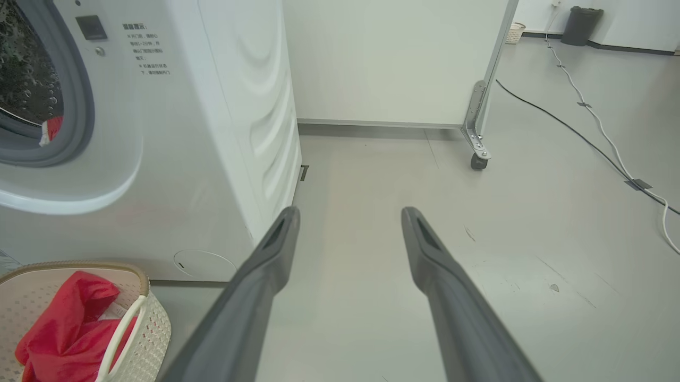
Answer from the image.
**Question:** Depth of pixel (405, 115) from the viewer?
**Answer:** about 88.2 cm

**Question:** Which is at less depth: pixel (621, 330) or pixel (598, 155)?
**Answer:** pixel (621, 330)

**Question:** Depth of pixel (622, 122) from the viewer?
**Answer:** about 105.0 cm

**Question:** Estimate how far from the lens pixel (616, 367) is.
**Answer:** about 39.9 cm

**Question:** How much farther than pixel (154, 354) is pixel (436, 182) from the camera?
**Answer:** about 38.8 cm

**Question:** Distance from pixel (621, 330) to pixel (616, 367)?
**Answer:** about 8.2 cm

